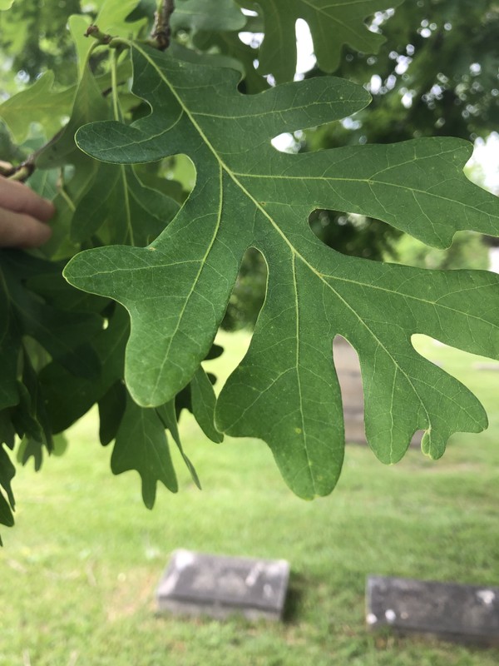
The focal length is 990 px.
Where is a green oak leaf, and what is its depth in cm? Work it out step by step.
Position in the image: (144, 450)
Opposite edges: (128, 397), (153, 505)
Size in the image = √((153 − 128)² + (505 − 397)²) = 111 px
Real size ≈ 7.0 cm
Depth = focal length × real size / size in the image = 990 × 7.0 / 111 = 62.4 cm
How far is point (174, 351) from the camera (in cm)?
45.2
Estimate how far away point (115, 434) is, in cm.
63.6
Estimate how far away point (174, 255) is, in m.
0.486
